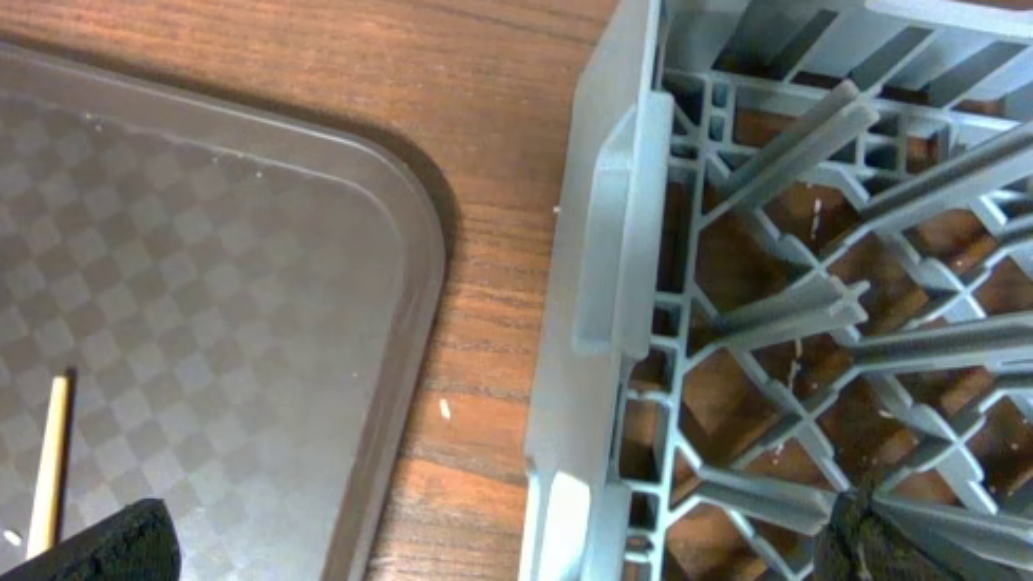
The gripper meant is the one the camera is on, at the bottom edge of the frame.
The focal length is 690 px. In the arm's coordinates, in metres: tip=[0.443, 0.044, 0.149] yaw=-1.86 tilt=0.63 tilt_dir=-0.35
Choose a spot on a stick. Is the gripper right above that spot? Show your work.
Stick: at (58, 415)
Where the gripper would land: (469, 488)
Error right in the picture ≈ -0.147 m
Error up in the picture ≈ 0.024 m
Picture right, in the arm's axes = (cos(yaw), sin(yaw)) = (cos(-1.86), sin(-1.86)) = (-0.285, -0.958)
Picture up, in the arm's axes = (-sin(yaw), cos(yaw)) = (0.958, -0.285)
Move = error right × picture right + error up × picture up = -0.147 × (-0.285, -0.958) + 0.024 × (0.958, -0.285) = (0.065, 0.134) m
Goal = tip + move = (0.443, 0.044) + (0.065, 0.134) = (0.508, 0.178) m
Distance to move = √(0.065² + 0.134²) = 0.149 m
Lined up (within 0.02 m)? 0.149 ≥ 0.02, so no
